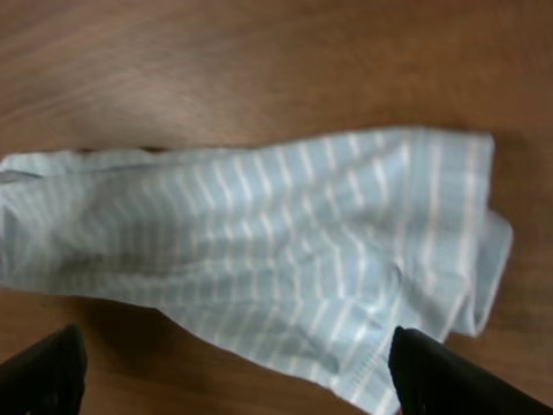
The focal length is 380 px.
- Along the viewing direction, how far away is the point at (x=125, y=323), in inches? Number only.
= 9.3
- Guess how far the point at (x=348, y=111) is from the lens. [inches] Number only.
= 6.1
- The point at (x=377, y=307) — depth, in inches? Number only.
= 6.2
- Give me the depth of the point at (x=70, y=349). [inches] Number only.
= 3.2
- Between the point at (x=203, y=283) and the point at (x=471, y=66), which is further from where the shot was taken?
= point at (x=203, y=283)
